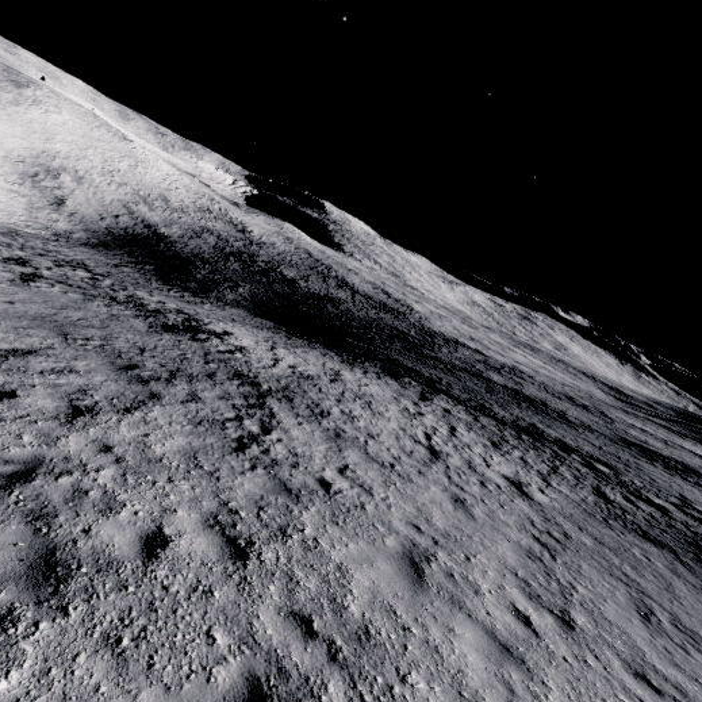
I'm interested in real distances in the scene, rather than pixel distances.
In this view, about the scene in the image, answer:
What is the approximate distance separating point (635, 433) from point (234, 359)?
148 ft

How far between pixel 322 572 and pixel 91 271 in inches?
1527

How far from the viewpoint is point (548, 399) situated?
4772 centimetres

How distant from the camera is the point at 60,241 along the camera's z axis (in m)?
51.4

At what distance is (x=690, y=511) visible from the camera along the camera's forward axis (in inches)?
807

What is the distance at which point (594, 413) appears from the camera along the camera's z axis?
50.2m

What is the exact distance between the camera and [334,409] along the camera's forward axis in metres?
15.5

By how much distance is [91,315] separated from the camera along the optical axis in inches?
600

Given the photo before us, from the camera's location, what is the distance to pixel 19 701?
3.20 metres

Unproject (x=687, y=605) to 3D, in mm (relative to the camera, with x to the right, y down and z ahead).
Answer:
(8162, 6152, 10630)

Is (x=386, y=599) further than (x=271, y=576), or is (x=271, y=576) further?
(x=386, y=599)

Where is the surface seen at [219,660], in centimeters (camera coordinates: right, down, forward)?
(-123, 289, 416)

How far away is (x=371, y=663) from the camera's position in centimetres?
489

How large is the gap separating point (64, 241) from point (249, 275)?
2584cm

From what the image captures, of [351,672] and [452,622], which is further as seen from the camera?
[452,622]

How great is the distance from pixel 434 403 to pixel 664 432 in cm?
5247

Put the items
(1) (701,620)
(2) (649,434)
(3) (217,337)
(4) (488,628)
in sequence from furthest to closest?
(2) (649,434), (3) (217,337), (1) (701,620), (4) (488,628)

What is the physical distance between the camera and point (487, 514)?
36.7 ft

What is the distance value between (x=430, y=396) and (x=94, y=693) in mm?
25089

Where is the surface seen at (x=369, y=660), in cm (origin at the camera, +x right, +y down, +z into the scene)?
(21, 343, 492)

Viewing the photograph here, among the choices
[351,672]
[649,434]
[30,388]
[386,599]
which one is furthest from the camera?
[649,434]

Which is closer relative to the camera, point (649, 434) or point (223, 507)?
point (223, 507)

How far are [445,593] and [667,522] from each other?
625 inches
